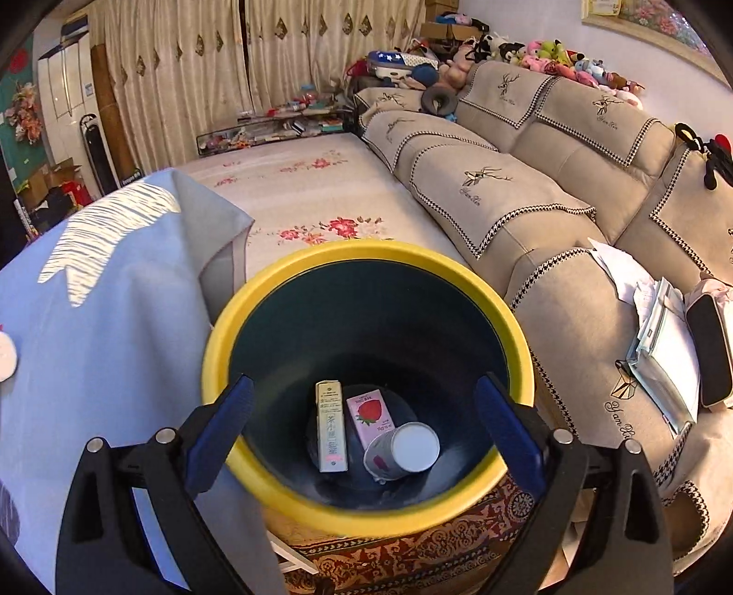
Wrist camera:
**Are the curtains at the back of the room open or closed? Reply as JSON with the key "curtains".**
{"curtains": "closed"}

**Please tell me the depth of the pink carton seen at (369,416) as seen from the camera. (Unit: inches)**
13.8

**Does the yellow-rimmed dark bin seen at (367,256) sit beyond the 20 inches mark from the camera? Write 1 for yes and 0 for no.**
0

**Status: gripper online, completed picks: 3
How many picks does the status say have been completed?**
3 picks

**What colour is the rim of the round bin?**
Bright yellow

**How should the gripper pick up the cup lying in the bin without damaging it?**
Grip it gently around its sides and lift slowly so that it doesn't get crushed.

